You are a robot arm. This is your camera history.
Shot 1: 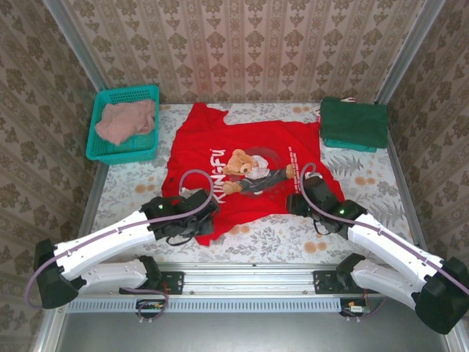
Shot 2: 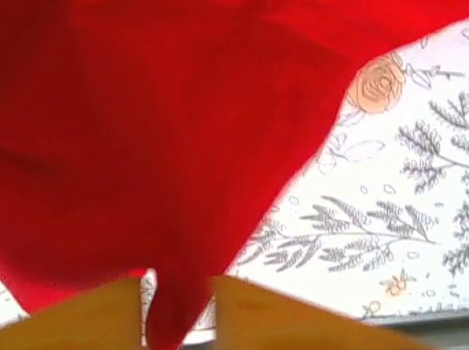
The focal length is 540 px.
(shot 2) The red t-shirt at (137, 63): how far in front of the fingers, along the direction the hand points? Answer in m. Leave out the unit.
0.116
